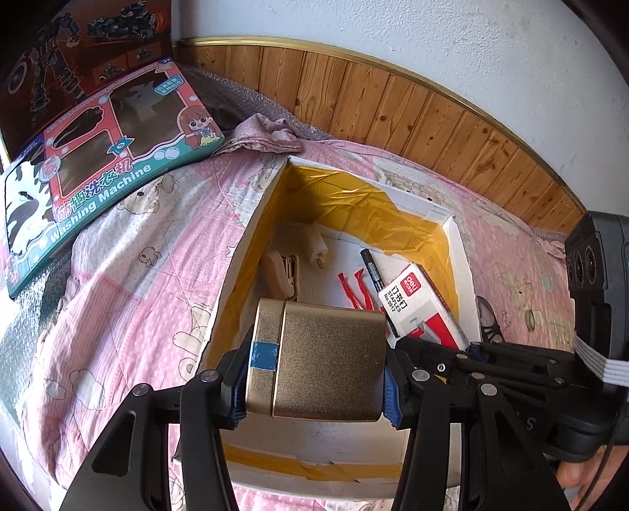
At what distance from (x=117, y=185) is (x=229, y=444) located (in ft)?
1.236

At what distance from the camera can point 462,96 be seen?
358 millimetres

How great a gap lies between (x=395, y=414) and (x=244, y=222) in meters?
0.334

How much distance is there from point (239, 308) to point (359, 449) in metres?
0.208

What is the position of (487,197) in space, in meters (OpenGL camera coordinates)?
(0.497, 0.198, -0.543)

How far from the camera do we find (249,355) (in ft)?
0.267

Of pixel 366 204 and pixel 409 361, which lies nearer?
pixel 409 361

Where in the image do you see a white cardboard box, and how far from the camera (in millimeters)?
(459, 253), 244 millimeters

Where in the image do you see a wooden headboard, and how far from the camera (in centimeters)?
(393,106), 42.7 centimeters

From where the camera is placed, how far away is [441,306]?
0.445ft

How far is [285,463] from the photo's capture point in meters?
0.164

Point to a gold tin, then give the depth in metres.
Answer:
(326, 362), 0.083 metres

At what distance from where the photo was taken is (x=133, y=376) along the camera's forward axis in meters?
0.200

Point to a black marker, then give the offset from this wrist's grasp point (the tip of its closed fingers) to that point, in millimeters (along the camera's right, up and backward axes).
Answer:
(372,271), offset (81, 27, -200)

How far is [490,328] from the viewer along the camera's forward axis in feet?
1.008

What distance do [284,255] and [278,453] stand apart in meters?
0.246

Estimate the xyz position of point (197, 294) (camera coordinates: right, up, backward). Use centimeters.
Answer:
(-14.7, -3.5, -27.7)

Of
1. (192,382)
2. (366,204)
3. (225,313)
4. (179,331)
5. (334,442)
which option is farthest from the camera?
(366,204)

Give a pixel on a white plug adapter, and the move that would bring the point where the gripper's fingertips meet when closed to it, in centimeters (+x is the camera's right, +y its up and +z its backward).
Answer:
[317,248], offset (0.4, 5.8, -18.1)

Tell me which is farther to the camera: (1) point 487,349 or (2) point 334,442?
(2) point 334,442

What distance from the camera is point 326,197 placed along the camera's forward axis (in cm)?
29.9

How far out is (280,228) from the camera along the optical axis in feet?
1.105

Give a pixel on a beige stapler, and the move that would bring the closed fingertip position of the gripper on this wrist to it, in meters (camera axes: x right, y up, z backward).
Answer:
[281, 277], offset (-0.037, 0.022, -0.146)
